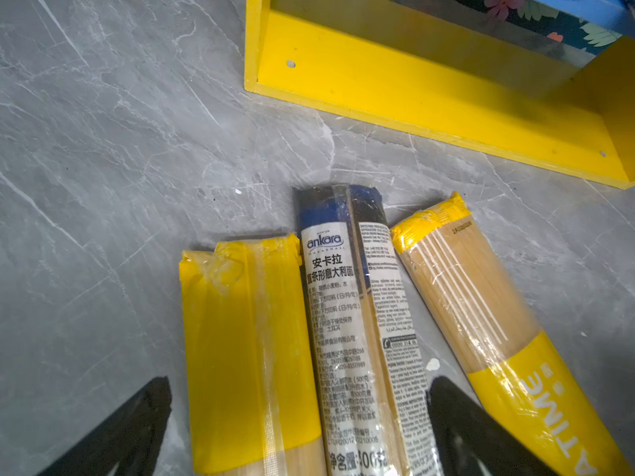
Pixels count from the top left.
> How far away along the pointing direction is the white label near [387, 291] from the gripper fingertips, in mm?
93 millimeters from the fingertips.
> Could you tell me how far to the left or right the white label near [387, 291] is from the fingers, in mm?
Should be 63 millimeters to the right.
